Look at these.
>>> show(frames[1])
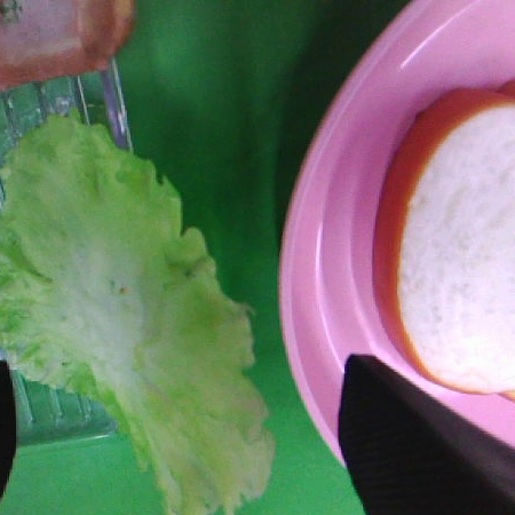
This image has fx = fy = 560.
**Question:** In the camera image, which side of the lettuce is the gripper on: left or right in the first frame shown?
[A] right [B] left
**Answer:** A

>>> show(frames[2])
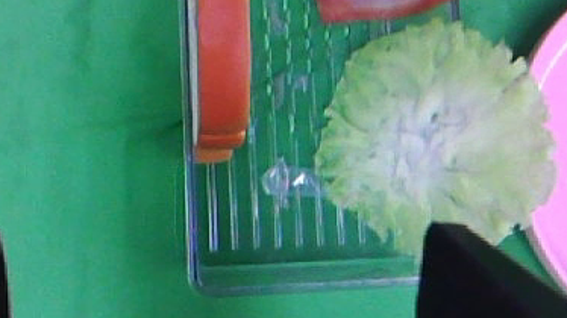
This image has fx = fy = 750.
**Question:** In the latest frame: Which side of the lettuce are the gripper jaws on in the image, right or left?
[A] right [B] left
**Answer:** B

